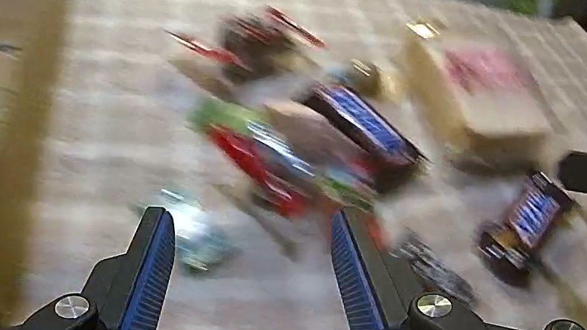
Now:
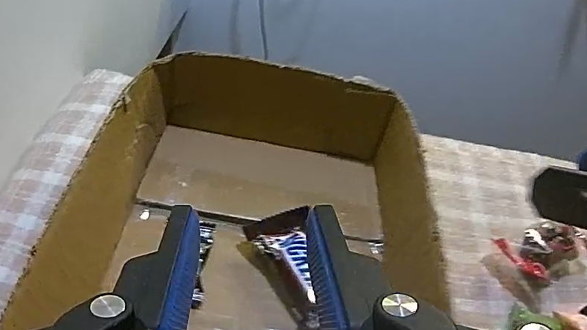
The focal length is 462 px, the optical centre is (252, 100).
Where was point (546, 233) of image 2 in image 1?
[239, 21]
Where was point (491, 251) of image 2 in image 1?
[180, 51]
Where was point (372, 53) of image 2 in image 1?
out of view
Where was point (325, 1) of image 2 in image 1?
out of view
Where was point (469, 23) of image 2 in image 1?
out of view
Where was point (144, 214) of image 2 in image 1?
out of view
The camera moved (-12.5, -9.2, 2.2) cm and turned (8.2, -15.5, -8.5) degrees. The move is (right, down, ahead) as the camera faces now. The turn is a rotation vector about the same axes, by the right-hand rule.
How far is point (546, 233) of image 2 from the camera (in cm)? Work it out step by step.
Same point in image 1: (239, 21)
Lens distortion: too large to triangulate
Estimated depth ≈ 25.5 cm
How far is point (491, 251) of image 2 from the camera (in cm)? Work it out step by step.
Same point in image 1: (180, 51)
Lens distortion: too large to triangulate
Estimated depth ≈ 27.5 cm
